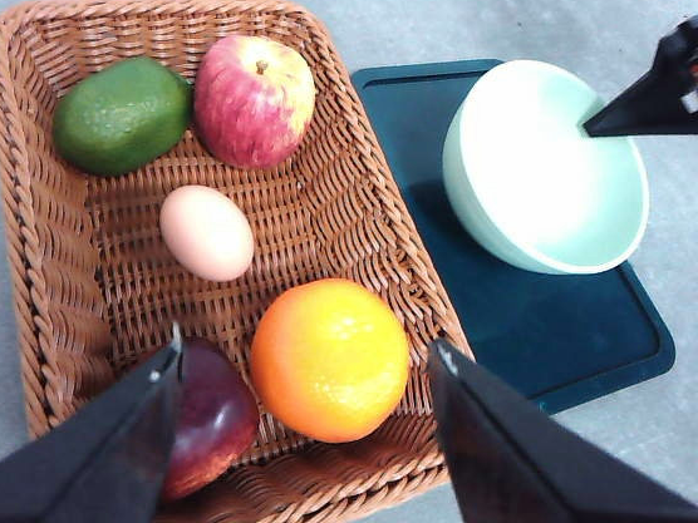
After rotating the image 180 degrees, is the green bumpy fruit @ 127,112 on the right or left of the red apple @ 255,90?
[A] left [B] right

B

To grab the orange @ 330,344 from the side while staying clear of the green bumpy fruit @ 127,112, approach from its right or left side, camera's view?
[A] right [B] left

A

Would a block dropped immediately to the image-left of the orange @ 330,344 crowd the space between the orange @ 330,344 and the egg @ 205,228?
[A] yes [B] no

A

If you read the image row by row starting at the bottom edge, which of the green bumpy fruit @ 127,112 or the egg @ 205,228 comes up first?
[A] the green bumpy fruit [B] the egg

B

